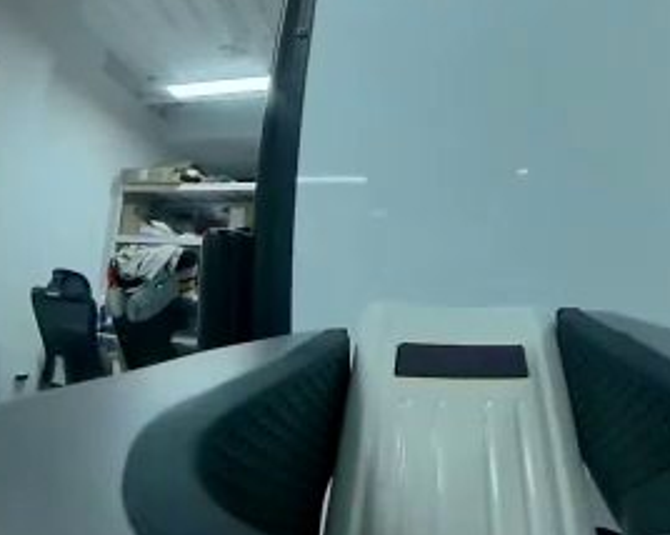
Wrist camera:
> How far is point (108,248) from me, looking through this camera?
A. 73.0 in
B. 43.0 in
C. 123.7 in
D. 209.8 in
C.
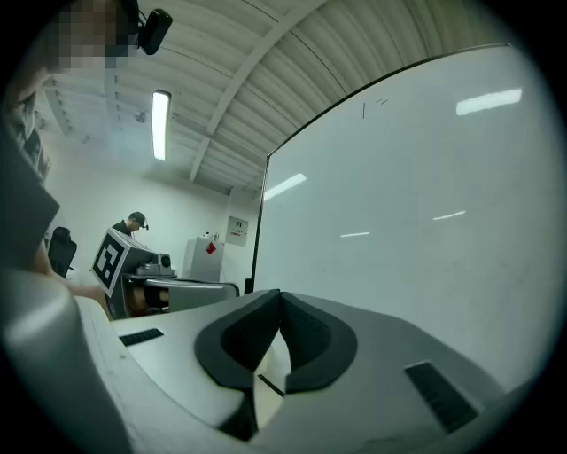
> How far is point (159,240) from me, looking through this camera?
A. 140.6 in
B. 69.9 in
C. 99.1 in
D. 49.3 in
B.
